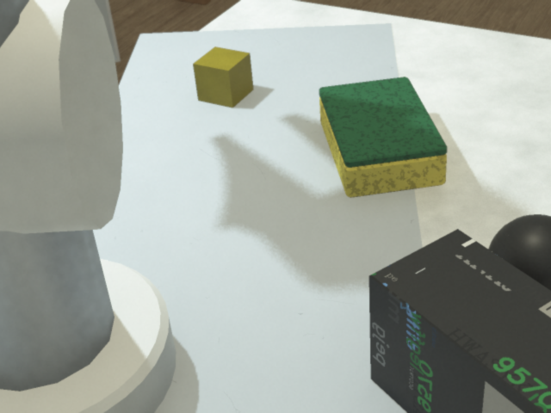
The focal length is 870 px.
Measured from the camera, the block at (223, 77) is 0.715 m away.
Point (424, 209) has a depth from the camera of 0.594 m.
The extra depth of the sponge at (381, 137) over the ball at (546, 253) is 0.147 m.
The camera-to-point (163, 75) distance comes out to 0.788 m.
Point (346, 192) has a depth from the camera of 0.608 m.
